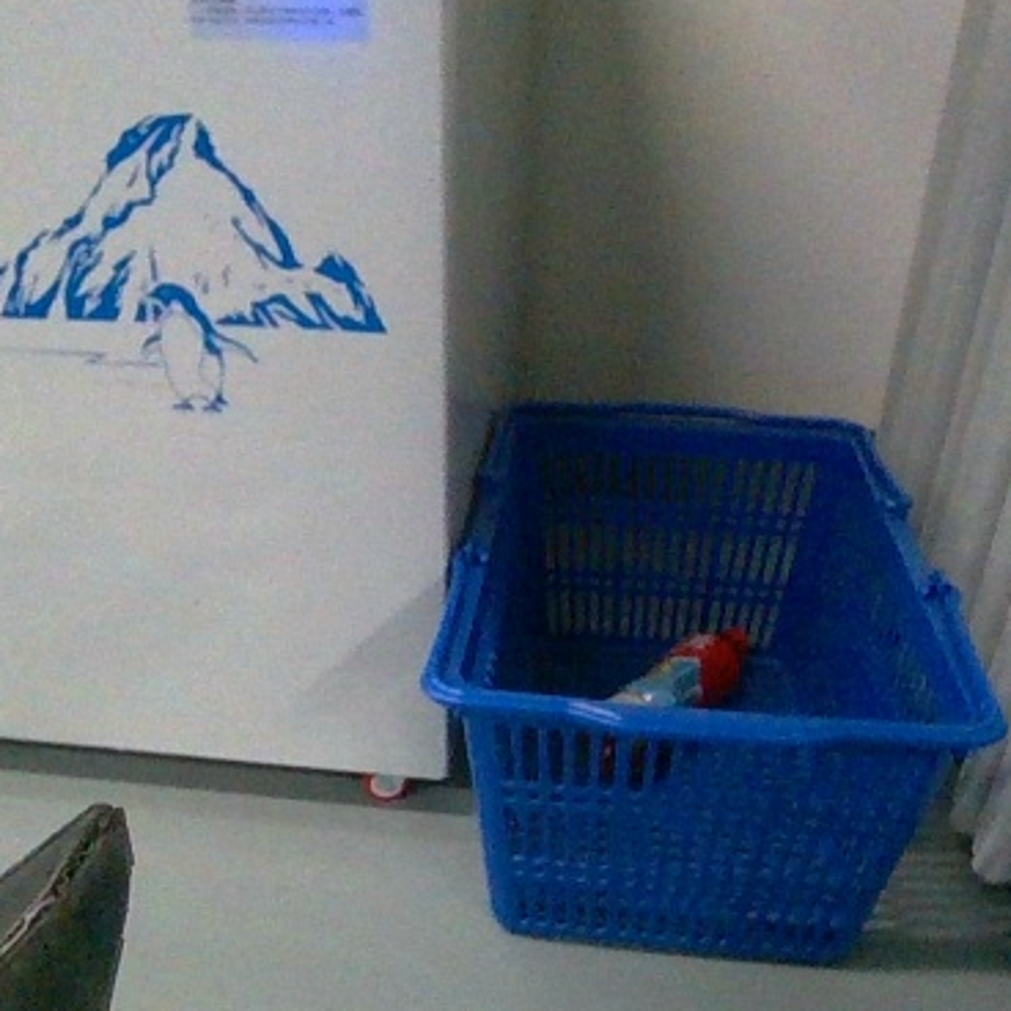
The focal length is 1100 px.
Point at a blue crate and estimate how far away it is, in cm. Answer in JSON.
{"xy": [743, 831], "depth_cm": 71.5}
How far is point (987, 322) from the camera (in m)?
0.87
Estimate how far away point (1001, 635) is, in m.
0.82
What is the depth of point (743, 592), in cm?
103.1
